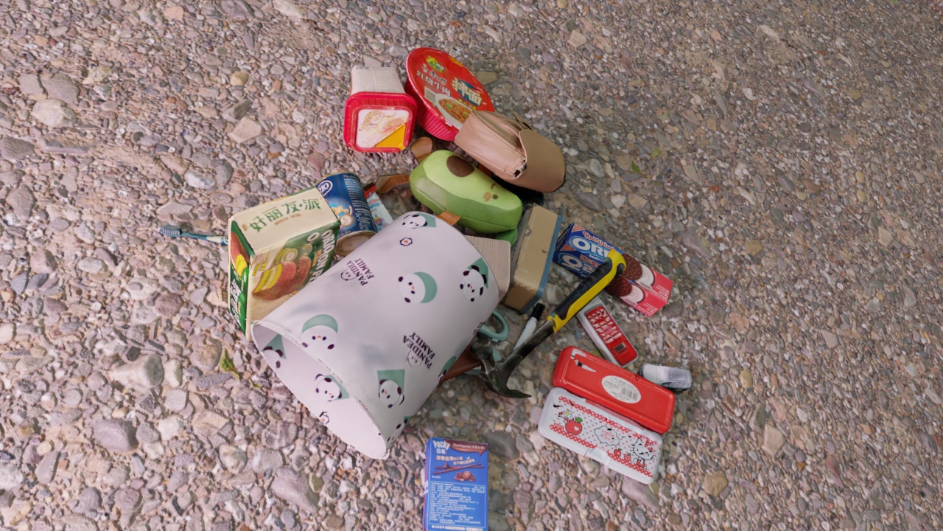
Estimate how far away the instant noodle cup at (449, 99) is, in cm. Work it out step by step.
Endpoints: (410, 51), (462, 126)
Actual span ≈ 16.1 cm
Span in the image = sqrt((462 - 410)^2 + (126 - 51)^2) = 91 px
Focal length ≈ 680 px
Distance = focal length * actual span / span in the image = 680 * 16.1 / 91 = 120.3 cm
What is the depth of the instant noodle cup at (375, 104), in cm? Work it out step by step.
Endpoints: (381, 66), (381, 152)
Actual span ≈ 14.4 cm
Span in the image = 152 - 66 = 86 px
Distance = focal length * actual span / span in the image = 680 * 14.4 / 86 = 113.9 cm
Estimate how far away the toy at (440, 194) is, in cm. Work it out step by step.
Endpoints: (377, 179), (514, 236)
Actual span ≈ 24.4 cm
Span in the image = sqrt((514 - 377)^2 + (236 - 179)^2) = 148 px
Distance = focal length * actual span / span in the image = 680 * 24.4 / 148 = 112.1 cm
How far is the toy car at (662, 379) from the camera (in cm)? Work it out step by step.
Endpoints: (639, 371), (691, 383)
Actual span ≈ 8.8 cm
Span in the image = sqrt((691 - 639)^2 + (383 - 371)^2) = 53 px
Distance = focal length * actual span / span in the image = 680 * 8.8 / 53 = 112.9 cm
